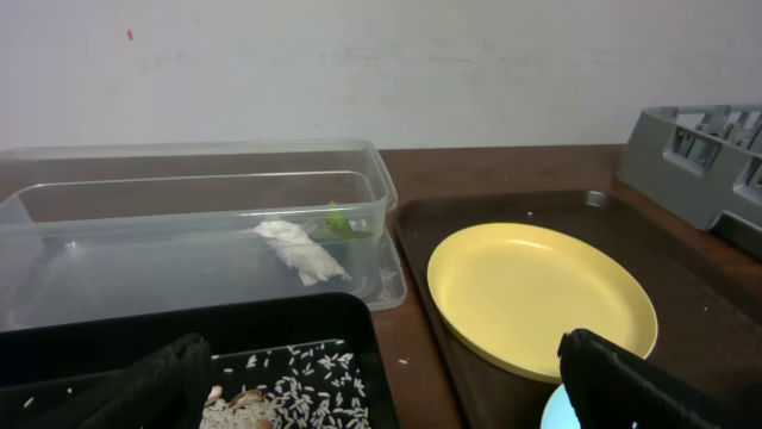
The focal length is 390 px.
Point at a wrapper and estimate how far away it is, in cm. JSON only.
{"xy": [339, 223], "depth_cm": 28.1}
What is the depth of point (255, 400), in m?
0.25
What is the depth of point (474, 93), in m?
0.60
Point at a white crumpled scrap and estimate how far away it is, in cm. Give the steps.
Location: (298, 243)
Edge pixels: (287, 266), (313, 240)
Apparent size = sqrt((313 - 287)^2 + (266 - 240)^2) = 37 px
Real size ≈ 2.9 cm
Distance from the camera = focal length * real size / apparent size = 390 * 2.9 / 37 = 30.6 cm
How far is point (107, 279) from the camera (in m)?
0.27
